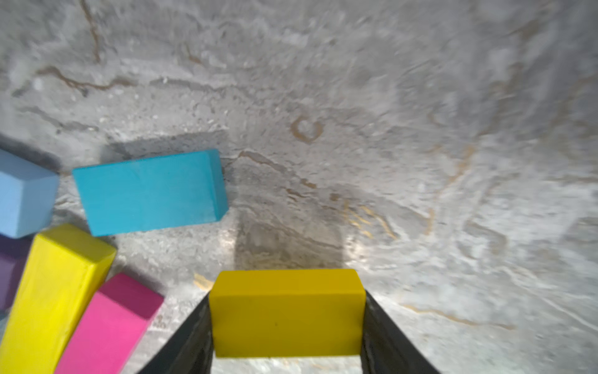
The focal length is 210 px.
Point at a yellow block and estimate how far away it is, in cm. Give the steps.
Location: (281, 313)
Endpoints: (211, 314), (363, 312)
Span in pixels = sqrt((363 - 211)^2 + (314 - 312)^2) = 152 px
Physical span ≈ 6.0 cm
Depth = focal length * physical span / span in pixels = 210 * 6.0 / 152 = 8.3 cm
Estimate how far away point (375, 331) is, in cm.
7.5
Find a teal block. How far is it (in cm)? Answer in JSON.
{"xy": [167, 191], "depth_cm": 9.1}
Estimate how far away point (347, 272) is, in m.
0.092
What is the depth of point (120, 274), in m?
0.115
